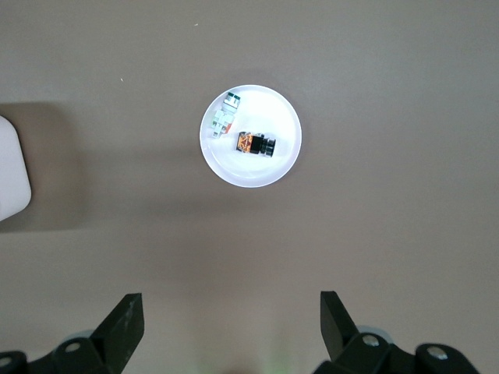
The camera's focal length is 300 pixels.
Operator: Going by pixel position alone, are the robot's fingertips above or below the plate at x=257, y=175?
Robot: below
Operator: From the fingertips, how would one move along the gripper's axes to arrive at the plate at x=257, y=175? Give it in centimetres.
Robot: 2.6 right / 3.6 up / 41.6 forward
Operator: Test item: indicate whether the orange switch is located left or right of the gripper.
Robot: right
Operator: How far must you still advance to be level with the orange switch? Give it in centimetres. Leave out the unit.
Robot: 38.6
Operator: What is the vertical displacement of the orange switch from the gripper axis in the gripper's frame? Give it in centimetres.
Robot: 9.5 up
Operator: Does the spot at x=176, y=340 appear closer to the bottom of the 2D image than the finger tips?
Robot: yes
